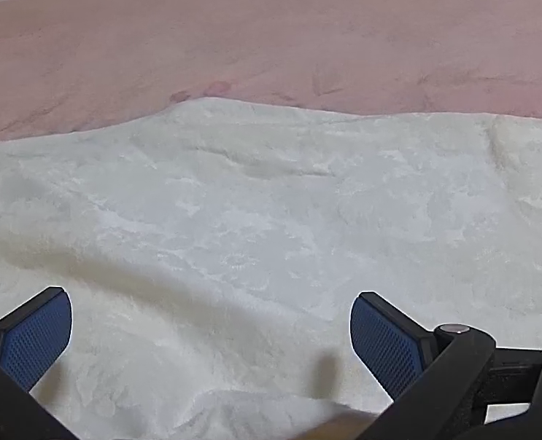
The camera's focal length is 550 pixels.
**Depth-wise, which is further back, the spot at (248,112) or the pink bedspread at (297,44)?**
The pink bedspread at (297,44).

**how far between the spot at (138,386) and the pink bedspread at (297,44)**
397 mm.

**Can you tell how far the spot at (527,44) is from the camera?**
503 mm.

**Camera-to-spot at (501,435) range?**
66 mm.

**what depth is the spot at (86,401) at**
173 mm.

**How far is the spot at (48,177) beyond the spot at (370,394) as seen from the camera?**
84 mm.

**Need depth of the spot at (138,386) from the camera.**
177 mm.

**What's the straight distance from the spot at (48,177) over to the spot at (86,401)?**
137 mm.

